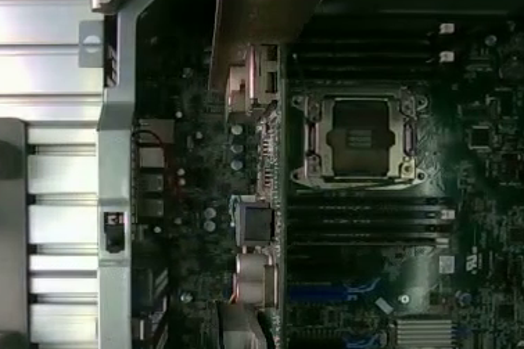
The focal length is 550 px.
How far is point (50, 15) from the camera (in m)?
0.429
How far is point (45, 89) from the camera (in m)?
0.432
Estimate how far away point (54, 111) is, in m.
0.432
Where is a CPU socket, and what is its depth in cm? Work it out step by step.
Position in the image: (361, 129)
Edges: (304, 136), (415, 138)
Span in the image = sqrt((415 - 304)**2 + (138 - 136)**2) = 111 px
Physical span ~ 8.3 cm
Distance from the camera = focal length * physical span / span in the image = 550 * 8.3 / 111 = 41.1 cm
